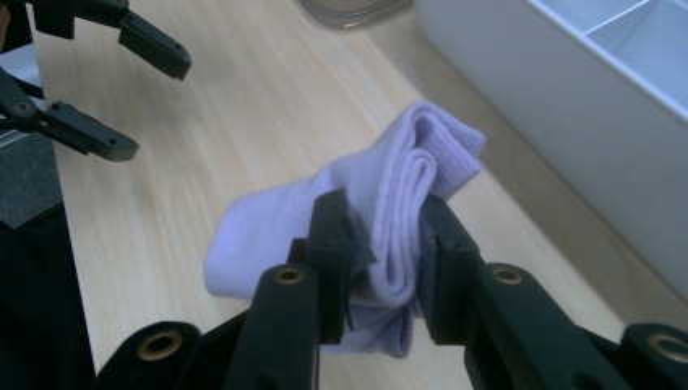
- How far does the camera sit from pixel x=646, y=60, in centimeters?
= 19.0
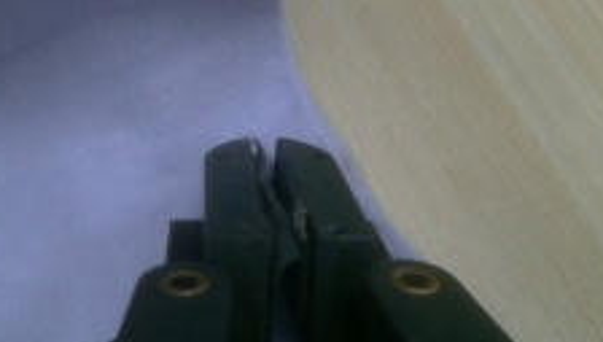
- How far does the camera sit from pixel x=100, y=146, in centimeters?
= 10.0
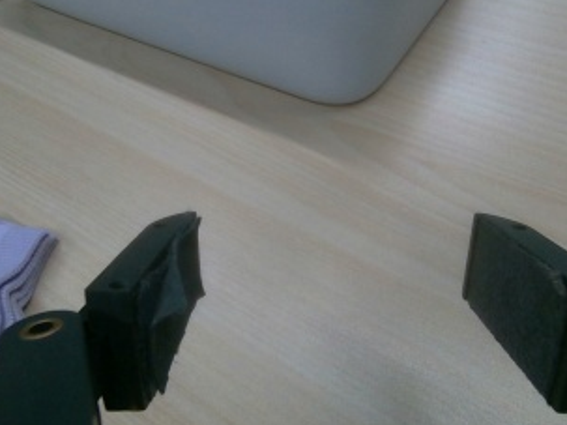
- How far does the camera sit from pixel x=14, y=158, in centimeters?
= 21.8
